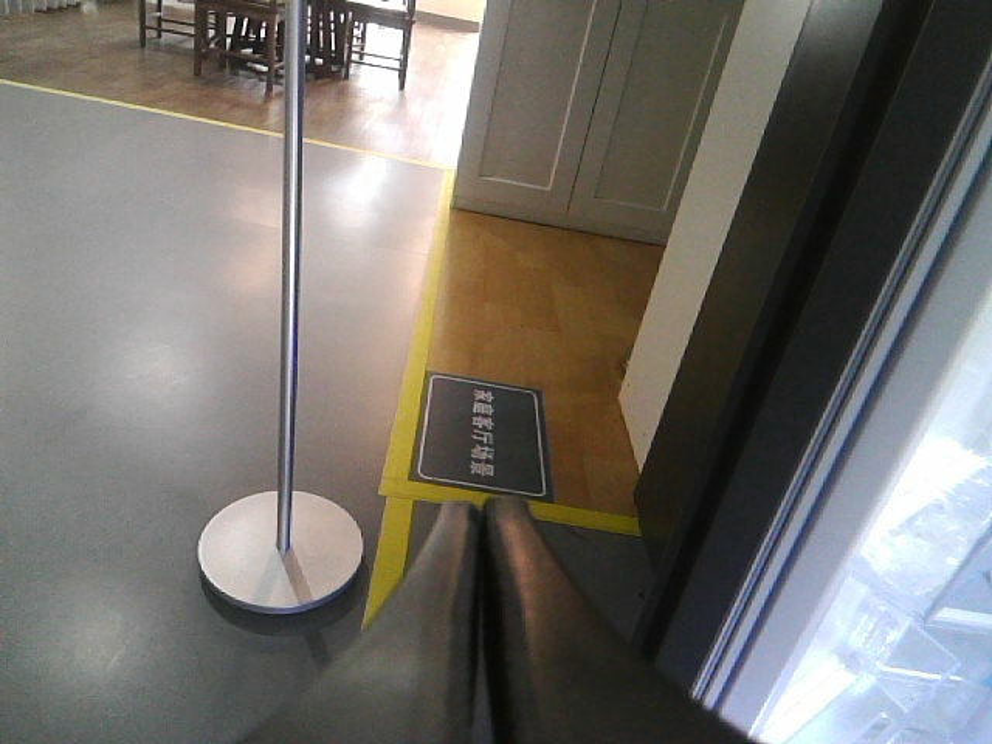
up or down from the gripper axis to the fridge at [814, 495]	Down.
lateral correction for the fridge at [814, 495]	Right.
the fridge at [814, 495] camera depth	0.479 metres.
